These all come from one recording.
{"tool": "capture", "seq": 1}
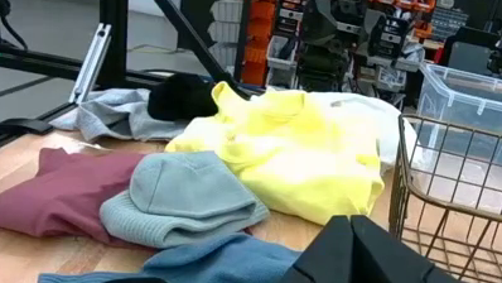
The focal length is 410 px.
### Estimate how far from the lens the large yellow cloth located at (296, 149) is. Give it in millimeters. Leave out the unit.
457

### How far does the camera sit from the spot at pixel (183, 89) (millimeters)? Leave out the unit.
599

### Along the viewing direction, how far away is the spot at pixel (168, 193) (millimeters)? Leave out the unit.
367

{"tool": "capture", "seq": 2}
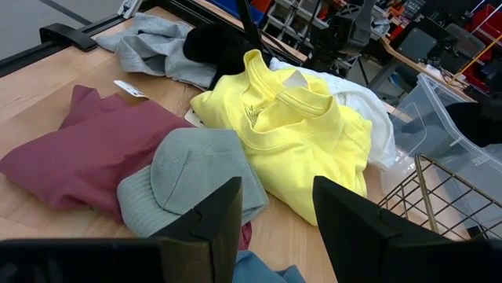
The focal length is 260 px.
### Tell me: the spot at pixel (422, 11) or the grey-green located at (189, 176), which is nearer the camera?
grey-green located at (189, 176)

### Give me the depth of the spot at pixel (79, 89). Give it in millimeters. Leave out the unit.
260

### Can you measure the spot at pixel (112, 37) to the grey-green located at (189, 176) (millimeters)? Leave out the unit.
285

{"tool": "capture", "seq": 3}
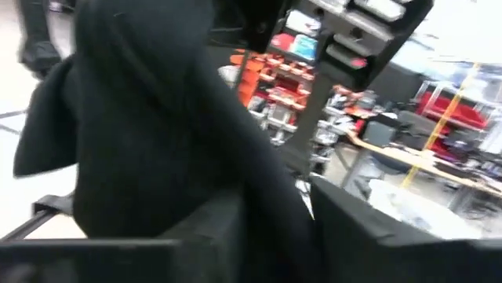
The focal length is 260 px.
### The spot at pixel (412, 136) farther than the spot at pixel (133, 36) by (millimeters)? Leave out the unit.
2507

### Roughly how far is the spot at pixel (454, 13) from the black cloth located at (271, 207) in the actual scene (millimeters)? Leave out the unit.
5273

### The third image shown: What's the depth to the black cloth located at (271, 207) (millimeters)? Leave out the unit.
89

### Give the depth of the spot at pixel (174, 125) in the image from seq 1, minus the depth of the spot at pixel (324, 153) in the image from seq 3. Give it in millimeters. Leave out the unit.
-1639

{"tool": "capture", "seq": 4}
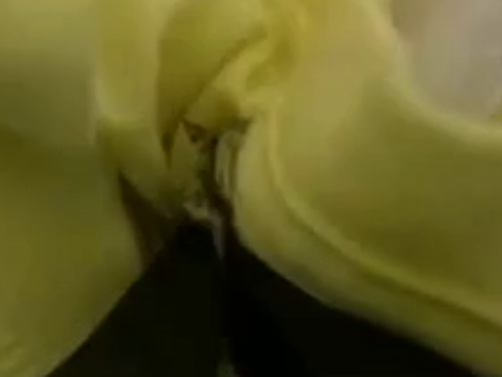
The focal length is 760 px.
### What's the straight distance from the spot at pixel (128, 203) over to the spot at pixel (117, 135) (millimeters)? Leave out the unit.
12

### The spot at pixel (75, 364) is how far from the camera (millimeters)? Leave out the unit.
65

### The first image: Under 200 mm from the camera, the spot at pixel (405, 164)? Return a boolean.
False

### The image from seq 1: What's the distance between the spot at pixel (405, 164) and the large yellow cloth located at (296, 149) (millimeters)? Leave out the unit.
161

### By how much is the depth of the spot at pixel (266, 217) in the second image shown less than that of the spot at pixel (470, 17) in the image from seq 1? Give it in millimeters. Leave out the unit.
4201

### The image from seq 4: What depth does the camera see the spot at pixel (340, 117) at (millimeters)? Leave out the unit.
81

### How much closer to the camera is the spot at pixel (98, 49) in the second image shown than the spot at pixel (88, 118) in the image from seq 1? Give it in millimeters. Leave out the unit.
165

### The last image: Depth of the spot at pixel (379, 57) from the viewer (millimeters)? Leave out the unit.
80

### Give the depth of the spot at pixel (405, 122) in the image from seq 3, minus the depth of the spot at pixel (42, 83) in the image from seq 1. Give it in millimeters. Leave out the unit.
-942

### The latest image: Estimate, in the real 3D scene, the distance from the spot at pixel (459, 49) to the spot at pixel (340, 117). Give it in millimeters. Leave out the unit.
18

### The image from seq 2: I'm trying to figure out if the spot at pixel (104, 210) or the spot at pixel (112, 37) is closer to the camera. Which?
spot at pixel (104, 210)

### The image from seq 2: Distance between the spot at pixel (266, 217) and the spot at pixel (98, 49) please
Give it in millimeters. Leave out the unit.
330

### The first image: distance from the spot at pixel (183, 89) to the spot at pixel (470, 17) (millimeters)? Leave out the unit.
4898

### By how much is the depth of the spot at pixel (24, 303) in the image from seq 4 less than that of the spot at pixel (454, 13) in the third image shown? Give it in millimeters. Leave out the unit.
3765

